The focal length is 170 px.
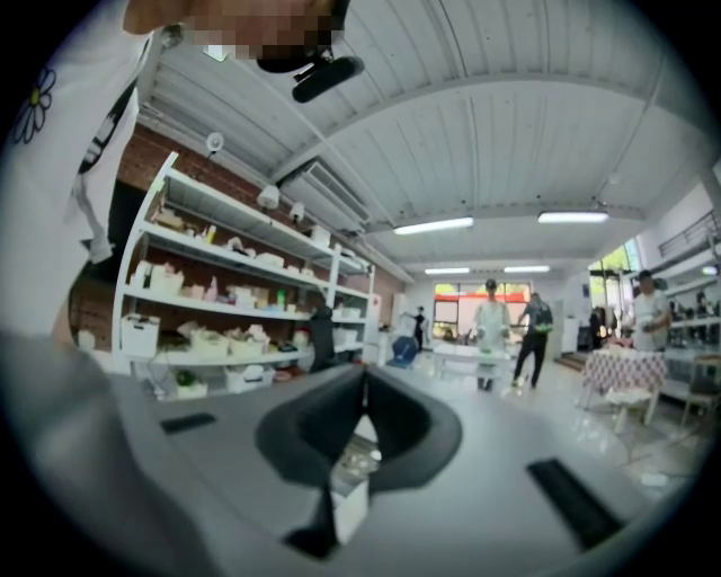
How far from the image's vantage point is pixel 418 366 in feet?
12.560

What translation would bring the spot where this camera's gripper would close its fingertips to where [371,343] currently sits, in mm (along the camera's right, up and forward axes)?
(105, -950, 2668)

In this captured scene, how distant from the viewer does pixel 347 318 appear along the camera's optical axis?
97.92 inches

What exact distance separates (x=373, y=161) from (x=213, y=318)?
261.9 cm

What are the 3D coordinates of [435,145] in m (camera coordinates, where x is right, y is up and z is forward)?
(0.772, 1.526, 1.485)

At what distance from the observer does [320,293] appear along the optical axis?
2838mm

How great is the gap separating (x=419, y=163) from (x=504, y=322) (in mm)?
2329

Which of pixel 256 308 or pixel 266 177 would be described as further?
pixel 266 177

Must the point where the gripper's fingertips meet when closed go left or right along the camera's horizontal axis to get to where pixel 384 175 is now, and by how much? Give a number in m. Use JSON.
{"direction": "right", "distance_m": 0.269}

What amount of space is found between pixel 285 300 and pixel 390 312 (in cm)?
423.2

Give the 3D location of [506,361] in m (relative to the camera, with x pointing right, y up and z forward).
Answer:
(1.432, -0.786, 1.339)

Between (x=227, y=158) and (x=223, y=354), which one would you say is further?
(x=227, y=158)

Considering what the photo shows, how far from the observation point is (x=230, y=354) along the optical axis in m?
1.133

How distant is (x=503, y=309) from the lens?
1897 mm

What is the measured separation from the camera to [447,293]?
21.364 ft

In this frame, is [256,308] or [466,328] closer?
[256,308]

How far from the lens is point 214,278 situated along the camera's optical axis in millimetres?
1176

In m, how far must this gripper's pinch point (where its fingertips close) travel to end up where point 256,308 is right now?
1.569

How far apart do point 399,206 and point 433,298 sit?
14.970 ft

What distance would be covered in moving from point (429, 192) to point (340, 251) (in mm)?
1608

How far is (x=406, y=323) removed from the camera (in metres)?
6.176

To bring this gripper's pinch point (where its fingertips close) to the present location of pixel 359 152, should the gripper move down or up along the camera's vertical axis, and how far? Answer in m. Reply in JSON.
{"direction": "up", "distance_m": 1.626}

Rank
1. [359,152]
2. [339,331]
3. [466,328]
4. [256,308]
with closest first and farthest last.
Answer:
[256,308]
[359,152]
[339,331]
[466,328]

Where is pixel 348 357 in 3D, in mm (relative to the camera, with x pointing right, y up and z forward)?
(-213, -943, 2053)

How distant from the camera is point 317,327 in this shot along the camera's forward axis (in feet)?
5.706

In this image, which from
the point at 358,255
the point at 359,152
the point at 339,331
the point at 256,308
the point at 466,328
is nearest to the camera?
the point at 256,308

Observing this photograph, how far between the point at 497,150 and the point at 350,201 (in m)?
1.987
